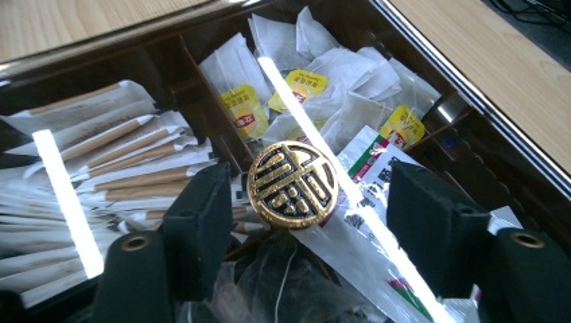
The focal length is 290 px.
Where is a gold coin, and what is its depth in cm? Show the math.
Location: (292, 179)
Opposite edges: (248, 185), (337, 185)
Size in pixels = 337 - 248 = 89 px
Real size ~ 3.8 cm
Depth = focal length * real size / size in pixels = 290 * 3.8 / 89 = 12.4 cm
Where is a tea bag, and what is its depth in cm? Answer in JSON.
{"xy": [272, 32], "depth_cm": 18.8}
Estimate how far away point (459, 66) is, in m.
0.261
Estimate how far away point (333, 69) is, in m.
0.174
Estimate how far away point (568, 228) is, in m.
0.150
